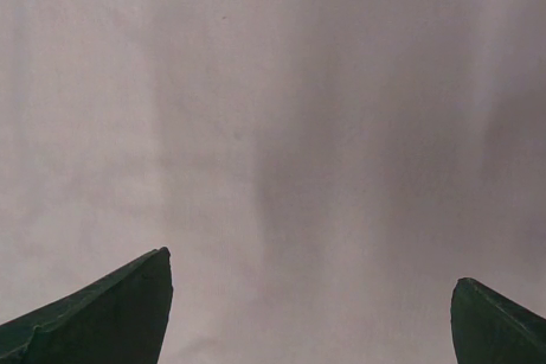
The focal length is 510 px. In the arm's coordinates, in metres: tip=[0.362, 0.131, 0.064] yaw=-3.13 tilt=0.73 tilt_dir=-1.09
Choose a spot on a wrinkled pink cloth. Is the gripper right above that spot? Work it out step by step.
Wrinkled pink cloth: pixel (376, 119)
Where the gripper would land: (355, 242)
Gap right in the image ≈ 0.008 m
Gap up in the image ≈ 0.046 m
Image right, in the arm's axes = (cos(yaw), sin(yaw)) = (cos(-3.13), sin(-3.13)) = (-1.000, -0.012)
Image up, in the arm's axes = (-sin(yaw), cos(yaw)) = (0.012, -1.000)
Move = gap right × image right + gap up × image up = 0.008 × (-1.000, -0.012) + 0.046 × (0.012, -1.000) = (-0.007, -0.046) m
Target = tip + move = (0.362, 0.131) + (-0.007, -0.046) = (0.355, 0.085) m
Distance to move = √((-0.007)² + (-0.046)²) = 0.047 m
Lined up (within 0.02 m)? 0.047 ≥ 0.02, so no
